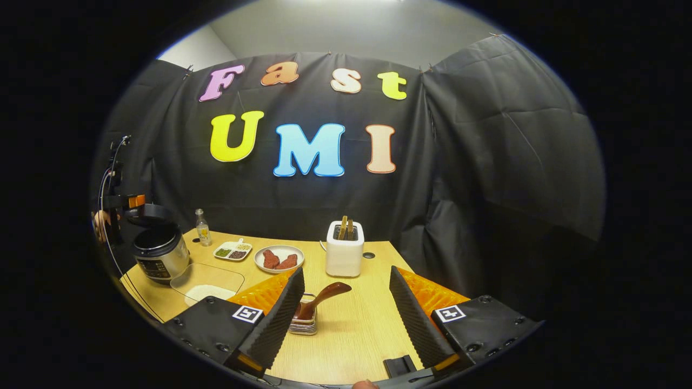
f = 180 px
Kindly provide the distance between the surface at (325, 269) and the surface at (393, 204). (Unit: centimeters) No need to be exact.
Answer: 56
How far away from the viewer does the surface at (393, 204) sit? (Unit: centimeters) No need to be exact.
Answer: 94
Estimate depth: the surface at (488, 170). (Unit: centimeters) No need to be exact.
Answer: 51
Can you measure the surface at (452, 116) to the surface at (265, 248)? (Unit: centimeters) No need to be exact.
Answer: 116
